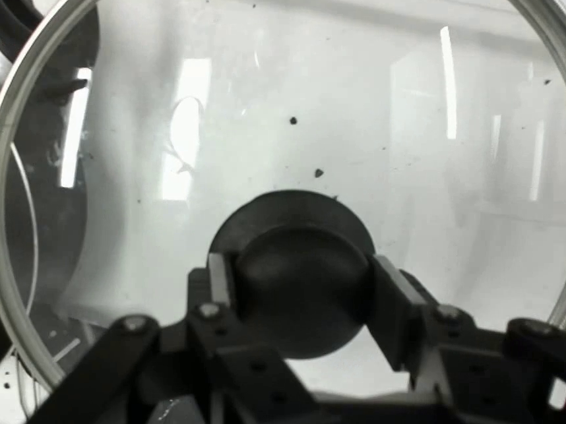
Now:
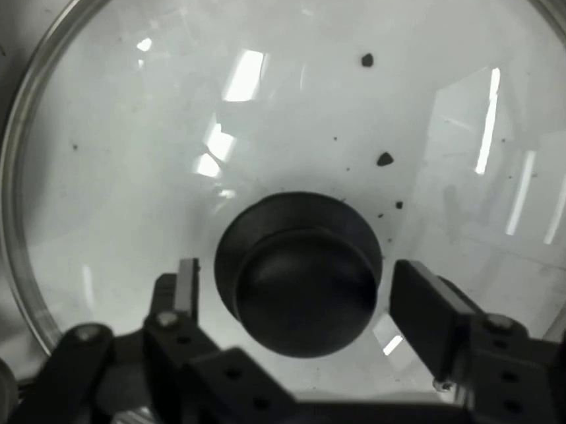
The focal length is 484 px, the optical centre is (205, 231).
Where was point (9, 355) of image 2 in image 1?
hidden
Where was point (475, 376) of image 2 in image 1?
on the gripper
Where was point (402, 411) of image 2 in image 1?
on the gripper
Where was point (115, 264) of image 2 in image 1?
[176, 268]
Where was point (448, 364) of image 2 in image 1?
on the gripper
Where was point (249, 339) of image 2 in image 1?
hidden
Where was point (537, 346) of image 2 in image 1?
on the gripper
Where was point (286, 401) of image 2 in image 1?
on the gripper
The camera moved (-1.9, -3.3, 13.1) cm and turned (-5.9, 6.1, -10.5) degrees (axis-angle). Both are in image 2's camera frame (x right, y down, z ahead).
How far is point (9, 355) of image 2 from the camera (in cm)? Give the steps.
Match in image 1: hidden, so can't triangulate
Depth by eye ≈ 24.8 cm
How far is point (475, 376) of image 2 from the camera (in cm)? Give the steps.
Match in image 1: it moves with the camera, so can't triangulate
Depth by eye ≈ 9.6 cm
